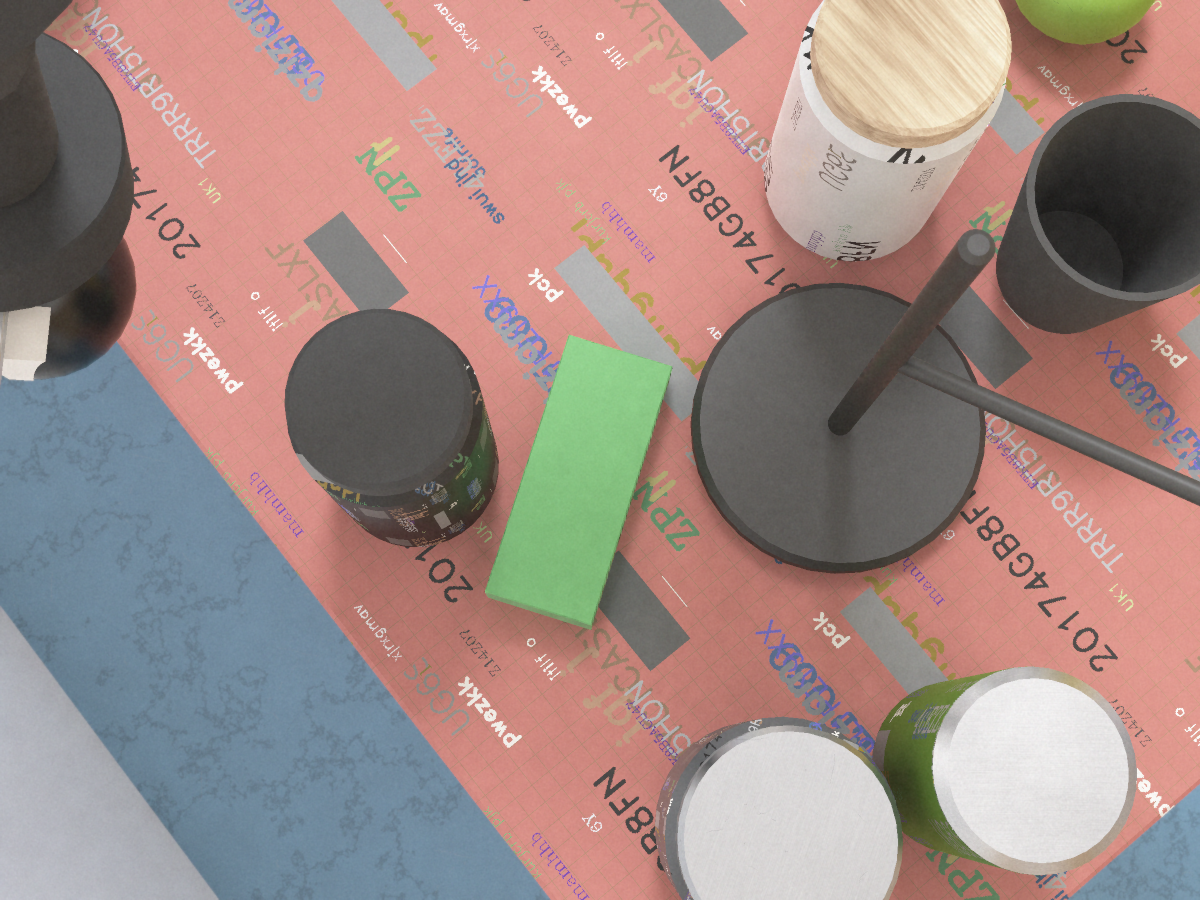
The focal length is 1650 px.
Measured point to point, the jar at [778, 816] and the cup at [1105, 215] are 30 centimetres apart.
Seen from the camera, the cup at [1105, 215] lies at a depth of 68 centimetres.
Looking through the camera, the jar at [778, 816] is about 54 centimetres away.
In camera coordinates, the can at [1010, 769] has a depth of 53 centimetres.
